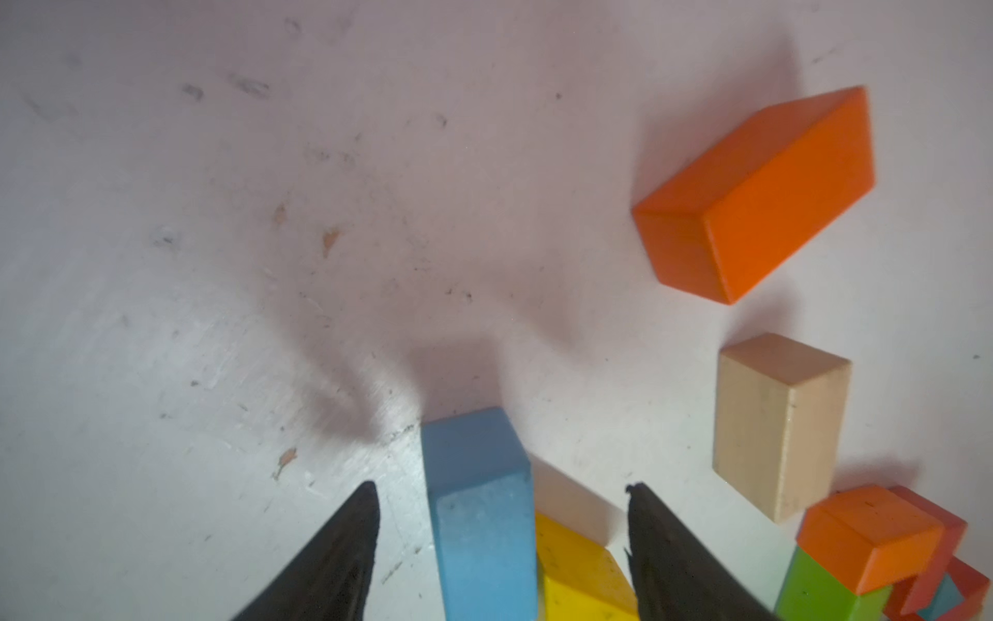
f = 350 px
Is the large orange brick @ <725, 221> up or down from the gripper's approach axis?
It's up.
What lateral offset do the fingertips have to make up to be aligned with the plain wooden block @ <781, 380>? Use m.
That's 0.100 m to the right.
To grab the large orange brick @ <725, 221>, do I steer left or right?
Right, judging by the image.
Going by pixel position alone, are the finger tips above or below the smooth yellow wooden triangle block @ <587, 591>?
In the 2D image, the finger tips are above the smooth yellow wooden triangle block @ <587, 591>.
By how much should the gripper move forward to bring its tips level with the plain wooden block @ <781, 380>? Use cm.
Roughly 3.6 cm ahead of the tips.
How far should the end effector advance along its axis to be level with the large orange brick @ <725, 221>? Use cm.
Something like 2.8 cm.
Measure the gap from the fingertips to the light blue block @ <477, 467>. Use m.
roughly 0.011 m
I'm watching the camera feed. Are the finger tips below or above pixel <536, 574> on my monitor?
The finger tips appear above pixel <536, 574> in the image.
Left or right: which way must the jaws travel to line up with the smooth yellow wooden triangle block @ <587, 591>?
right
